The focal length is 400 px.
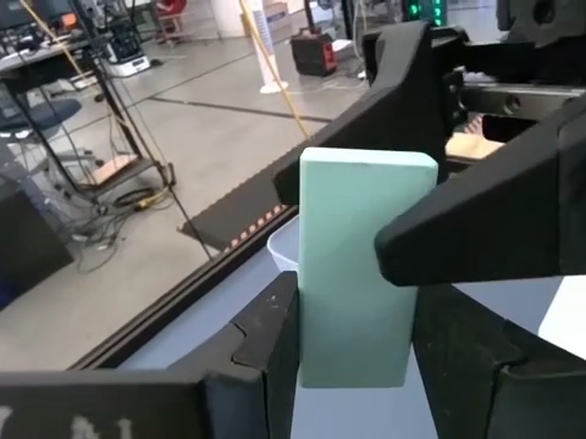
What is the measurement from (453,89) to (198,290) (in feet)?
1.338

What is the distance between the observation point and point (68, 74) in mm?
2372

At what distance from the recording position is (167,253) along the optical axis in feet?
7.056

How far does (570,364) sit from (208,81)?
528.5 centimetres

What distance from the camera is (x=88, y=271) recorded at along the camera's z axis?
7.171ft

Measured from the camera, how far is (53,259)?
224.2 centimetres

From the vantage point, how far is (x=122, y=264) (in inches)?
85.41

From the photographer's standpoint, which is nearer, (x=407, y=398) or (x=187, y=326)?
(x=407, y=398)

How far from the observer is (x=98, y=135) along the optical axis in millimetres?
3589

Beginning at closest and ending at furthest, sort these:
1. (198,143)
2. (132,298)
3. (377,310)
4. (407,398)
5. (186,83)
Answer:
(377,310), (407,398), (132,298), (198,143), (186,83)

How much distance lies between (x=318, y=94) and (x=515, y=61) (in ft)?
11.877

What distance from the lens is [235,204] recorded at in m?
2.345

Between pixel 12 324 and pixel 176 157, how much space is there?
1645mm

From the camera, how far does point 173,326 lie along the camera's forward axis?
17.94 inches

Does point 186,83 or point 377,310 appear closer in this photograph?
point 377,310

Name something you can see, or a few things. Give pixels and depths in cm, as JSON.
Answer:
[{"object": "teal block", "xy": [364, 262], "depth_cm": 8.9}]

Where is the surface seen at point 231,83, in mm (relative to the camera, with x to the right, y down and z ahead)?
(-704, -1569, 4618)

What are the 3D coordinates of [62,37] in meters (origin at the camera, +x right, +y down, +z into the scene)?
(-1.275, -1.014, 2.262)
